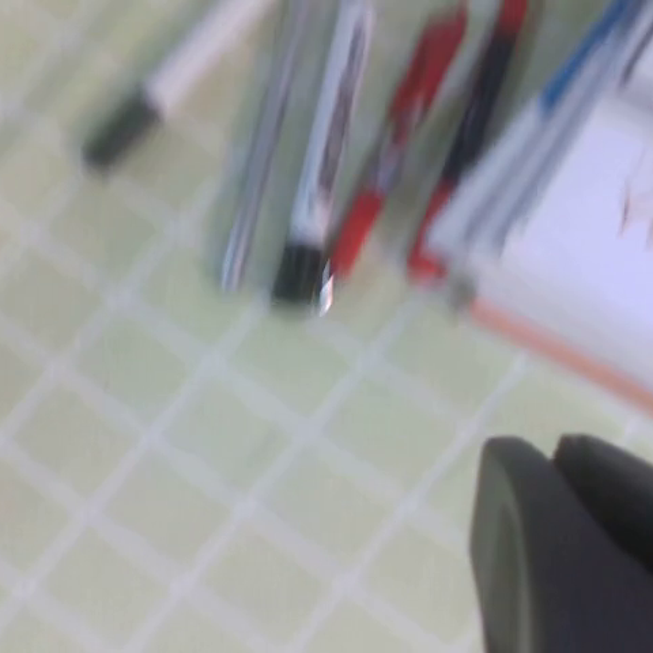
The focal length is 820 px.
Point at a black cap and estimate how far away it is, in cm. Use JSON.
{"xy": [138, 116], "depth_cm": 33.3}
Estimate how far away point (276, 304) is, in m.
0.327
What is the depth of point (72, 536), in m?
0.322
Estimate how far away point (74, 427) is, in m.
0.327
